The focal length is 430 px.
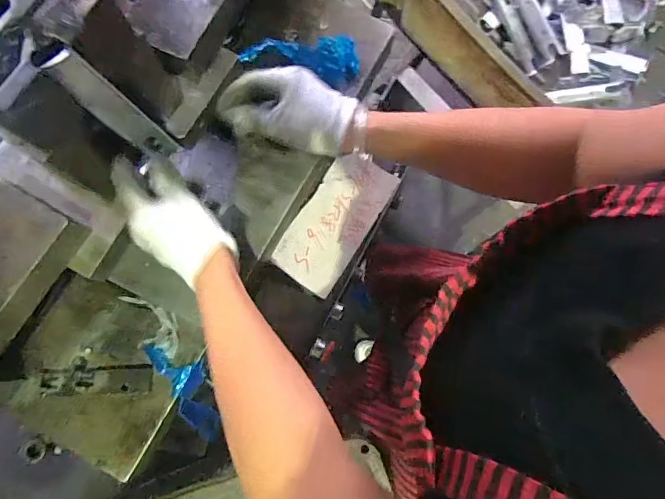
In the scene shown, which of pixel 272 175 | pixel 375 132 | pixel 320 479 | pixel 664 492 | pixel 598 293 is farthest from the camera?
pixel 272 175

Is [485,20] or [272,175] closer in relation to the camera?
[272,175]

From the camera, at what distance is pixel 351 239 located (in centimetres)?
59.4

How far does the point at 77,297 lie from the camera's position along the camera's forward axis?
475 millimetres

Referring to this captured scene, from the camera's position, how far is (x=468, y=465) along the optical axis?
0.617ft

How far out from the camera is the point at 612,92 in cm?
70.3

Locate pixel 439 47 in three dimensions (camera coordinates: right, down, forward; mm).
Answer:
(172, -327, 690)

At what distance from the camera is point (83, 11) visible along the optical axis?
0.300m

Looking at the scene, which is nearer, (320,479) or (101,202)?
(320,479)

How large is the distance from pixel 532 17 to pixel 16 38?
739 mm

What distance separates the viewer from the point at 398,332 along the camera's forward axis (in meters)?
0.480

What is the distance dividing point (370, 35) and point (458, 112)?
24.8 centimetres

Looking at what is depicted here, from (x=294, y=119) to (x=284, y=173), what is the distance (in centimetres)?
14.9

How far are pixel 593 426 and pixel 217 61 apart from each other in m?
0.472

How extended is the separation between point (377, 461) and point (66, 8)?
0.481 metres

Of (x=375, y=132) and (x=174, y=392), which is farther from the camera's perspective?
(x=174, y=392)

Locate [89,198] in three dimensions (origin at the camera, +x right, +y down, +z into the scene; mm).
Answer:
(-248, -52, 435)

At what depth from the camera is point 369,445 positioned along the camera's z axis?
1.500 ft

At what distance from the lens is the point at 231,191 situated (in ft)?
1.644

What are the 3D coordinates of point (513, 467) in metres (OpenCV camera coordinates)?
(0.071, 0.086, 0.168)

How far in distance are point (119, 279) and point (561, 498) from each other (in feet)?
1.402

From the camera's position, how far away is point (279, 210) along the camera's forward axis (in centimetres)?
50.0

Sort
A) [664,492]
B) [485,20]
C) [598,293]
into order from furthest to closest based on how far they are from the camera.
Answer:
[485,20] → [598,293] → [664,492]
